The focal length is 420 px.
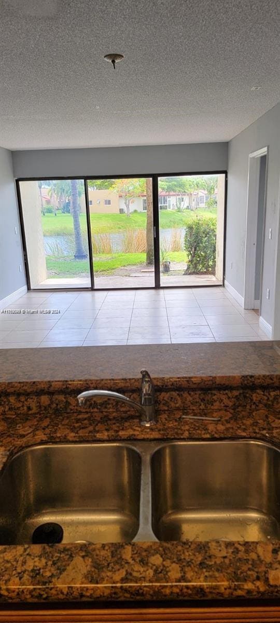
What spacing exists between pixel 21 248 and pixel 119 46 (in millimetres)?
5323

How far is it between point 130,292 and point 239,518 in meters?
6.40

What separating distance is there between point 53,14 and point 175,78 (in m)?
1.40

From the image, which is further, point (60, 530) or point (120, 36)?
point (120, 36)

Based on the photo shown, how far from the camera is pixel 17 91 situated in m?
3.49

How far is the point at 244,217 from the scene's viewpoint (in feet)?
19.7

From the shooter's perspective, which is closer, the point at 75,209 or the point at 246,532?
the point at 246,532

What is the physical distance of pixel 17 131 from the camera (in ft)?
17.4

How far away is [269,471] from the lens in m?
1.19

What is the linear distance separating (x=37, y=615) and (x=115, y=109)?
14.2 ft

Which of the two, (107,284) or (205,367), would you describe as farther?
(107,284)

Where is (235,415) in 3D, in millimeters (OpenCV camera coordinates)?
(291, 318, 1298)

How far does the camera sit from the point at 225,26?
7.67 ft

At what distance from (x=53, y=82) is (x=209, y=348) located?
2690 mm

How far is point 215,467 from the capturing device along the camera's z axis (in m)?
1.23

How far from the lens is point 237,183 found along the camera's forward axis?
21.1 feet

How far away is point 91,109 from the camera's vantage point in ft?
13.8

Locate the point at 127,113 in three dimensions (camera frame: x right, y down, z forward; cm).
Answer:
(-13, -208, 445)

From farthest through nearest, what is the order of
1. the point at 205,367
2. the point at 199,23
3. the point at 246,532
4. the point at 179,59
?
the point at 179,59 > the point at 199,23 > the point at 205,367 > the point at 246,532

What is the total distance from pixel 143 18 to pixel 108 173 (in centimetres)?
519

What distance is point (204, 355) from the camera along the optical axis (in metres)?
1.53

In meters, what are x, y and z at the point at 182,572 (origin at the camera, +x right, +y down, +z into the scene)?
(0.08, 0.46, 0.76)

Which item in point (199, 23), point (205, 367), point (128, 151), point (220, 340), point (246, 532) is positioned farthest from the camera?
point (128, 151)
